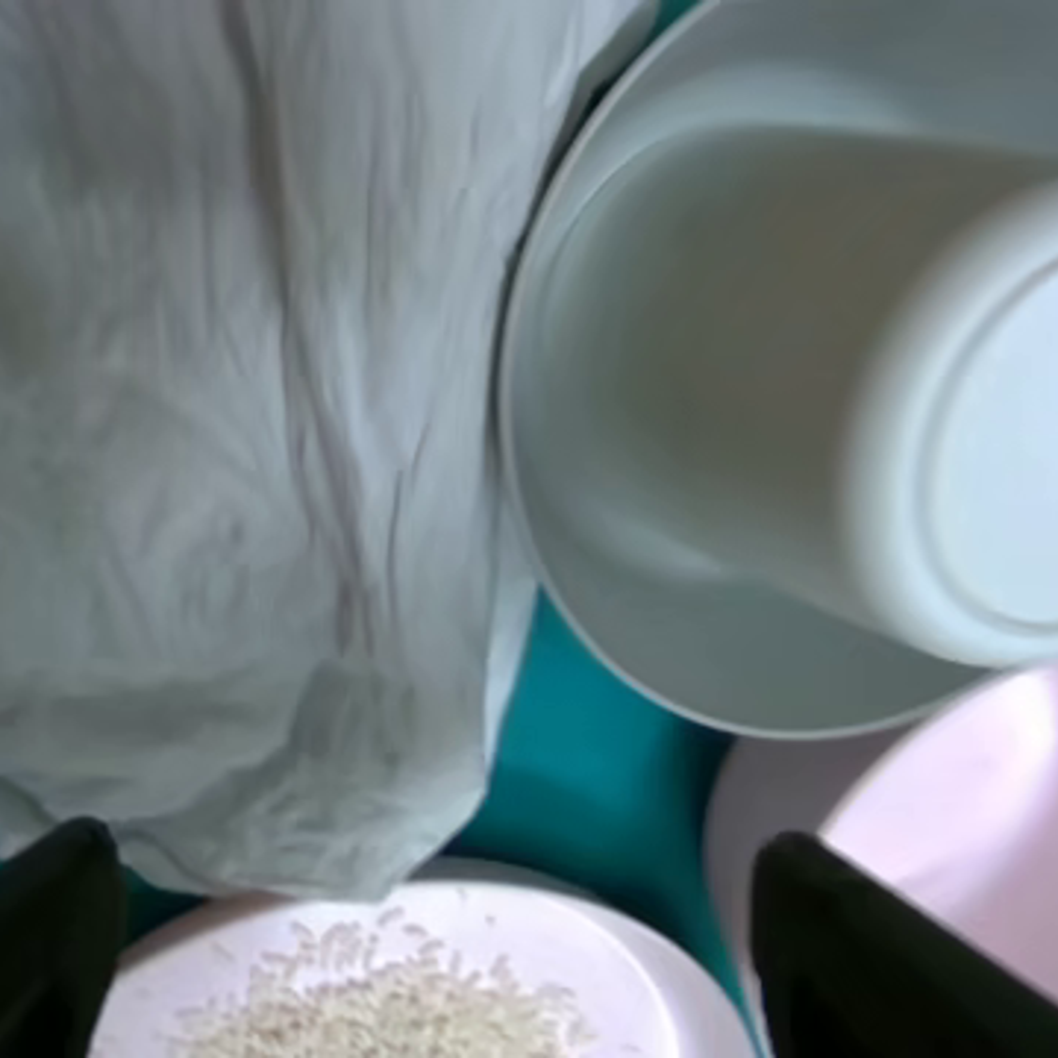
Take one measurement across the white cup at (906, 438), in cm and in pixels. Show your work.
True span ≈ 5.4 cm
Edges: (874, 630), (955, 146)
Span in the image = √((955 - 874)² + (630 - 146)²) = 491 px
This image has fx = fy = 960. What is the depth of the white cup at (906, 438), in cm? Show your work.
Distance from the camera = focal length · true span / span in the image = 960 · 5.4 / 491 = 10.6 cm
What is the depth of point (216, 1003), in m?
0.196
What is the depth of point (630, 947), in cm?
20.6
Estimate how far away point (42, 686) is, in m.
0.155
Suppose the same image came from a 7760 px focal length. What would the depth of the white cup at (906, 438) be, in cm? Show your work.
Distance from the camera = focal length · true span / span in the image = 7760 · 5.4 / 491 = 85.3 cm
